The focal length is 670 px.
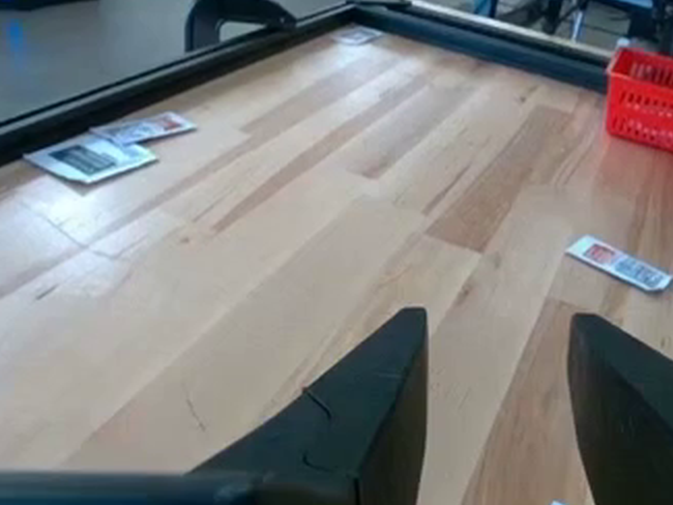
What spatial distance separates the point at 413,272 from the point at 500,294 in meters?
0.050

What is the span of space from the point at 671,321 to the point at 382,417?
1.108 feet

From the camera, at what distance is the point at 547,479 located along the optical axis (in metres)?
0.262

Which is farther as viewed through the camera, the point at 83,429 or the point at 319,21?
the point at 319,21

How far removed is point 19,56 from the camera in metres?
2.619

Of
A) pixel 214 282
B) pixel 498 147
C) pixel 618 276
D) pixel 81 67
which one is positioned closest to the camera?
pixel 214 282

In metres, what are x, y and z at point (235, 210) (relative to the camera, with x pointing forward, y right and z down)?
(0.416, -0.058, -0.026)

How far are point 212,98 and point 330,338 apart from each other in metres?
0.295

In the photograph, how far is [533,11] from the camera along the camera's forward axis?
5.616 ft

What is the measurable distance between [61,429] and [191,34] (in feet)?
1.542

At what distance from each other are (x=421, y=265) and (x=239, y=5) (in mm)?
394

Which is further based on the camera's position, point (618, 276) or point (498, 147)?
point (498, 147)

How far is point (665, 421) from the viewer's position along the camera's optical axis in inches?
2.67

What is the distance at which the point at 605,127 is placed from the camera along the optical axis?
0.581 metres

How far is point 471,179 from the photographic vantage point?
1.561 ft

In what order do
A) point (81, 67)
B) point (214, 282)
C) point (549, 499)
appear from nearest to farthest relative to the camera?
point (549, 499) < point (214, 282) < point (81, 67)

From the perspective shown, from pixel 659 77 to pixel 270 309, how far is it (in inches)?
19.22

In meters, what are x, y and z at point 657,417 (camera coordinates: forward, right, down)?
(0.070, 0.035, 0.018)

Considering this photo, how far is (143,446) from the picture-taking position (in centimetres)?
27.1

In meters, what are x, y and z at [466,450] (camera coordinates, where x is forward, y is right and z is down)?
(0.273, 0.054, 0.081)

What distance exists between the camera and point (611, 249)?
0.411 m

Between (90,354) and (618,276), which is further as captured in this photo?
(618,276)

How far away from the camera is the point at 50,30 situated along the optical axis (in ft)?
9.539
